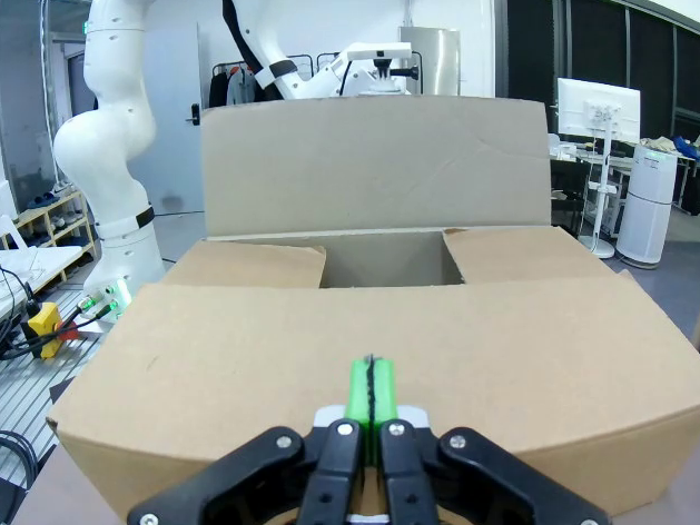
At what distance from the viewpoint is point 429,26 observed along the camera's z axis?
3473 millimetres

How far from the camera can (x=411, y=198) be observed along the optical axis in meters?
0.370

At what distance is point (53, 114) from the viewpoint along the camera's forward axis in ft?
8.648

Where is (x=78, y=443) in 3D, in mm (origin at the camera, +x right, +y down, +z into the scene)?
(-120, 79, 133)

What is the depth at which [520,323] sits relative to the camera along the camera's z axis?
19.8cm

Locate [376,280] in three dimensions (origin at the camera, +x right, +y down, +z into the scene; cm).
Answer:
(2.6, 1.8, 38.4)

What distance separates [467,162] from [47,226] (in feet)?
10.519

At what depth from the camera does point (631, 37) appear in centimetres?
339.7

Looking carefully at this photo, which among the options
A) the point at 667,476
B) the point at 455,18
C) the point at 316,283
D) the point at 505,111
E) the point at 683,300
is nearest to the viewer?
the point at 667,476

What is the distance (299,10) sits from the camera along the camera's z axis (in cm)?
336.5

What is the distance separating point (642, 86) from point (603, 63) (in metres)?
0.664

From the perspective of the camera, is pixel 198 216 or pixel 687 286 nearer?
pixel 687 286

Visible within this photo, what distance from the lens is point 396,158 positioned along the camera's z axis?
363mm

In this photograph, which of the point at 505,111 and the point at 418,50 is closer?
the point at 505,111

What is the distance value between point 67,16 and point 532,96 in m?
4.976

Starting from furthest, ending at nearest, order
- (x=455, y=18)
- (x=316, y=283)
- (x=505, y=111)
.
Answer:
(x=455, y=18) > (x=505, y=111) > (x=316, y=283)

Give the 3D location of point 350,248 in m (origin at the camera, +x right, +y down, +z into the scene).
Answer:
(0.000, -0.013, 0.370)

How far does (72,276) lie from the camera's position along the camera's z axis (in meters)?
2.500

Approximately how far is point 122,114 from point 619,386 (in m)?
0.719

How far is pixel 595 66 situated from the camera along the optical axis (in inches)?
142.33

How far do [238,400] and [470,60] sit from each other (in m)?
4.252

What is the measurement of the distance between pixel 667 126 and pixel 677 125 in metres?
0.155

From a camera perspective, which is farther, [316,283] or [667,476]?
[316,283]
